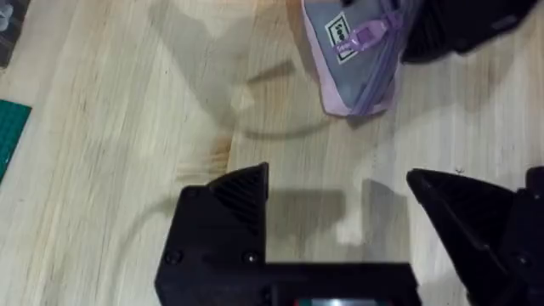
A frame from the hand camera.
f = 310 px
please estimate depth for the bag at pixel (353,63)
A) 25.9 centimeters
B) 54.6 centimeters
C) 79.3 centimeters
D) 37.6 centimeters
A

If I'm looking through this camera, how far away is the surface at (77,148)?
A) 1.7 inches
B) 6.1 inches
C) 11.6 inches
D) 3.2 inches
C

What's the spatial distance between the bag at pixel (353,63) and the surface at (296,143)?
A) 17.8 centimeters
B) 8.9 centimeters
B

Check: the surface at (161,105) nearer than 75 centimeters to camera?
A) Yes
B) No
A

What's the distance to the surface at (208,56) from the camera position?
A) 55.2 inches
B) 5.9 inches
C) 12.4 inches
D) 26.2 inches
C

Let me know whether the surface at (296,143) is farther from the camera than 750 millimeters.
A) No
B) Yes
A

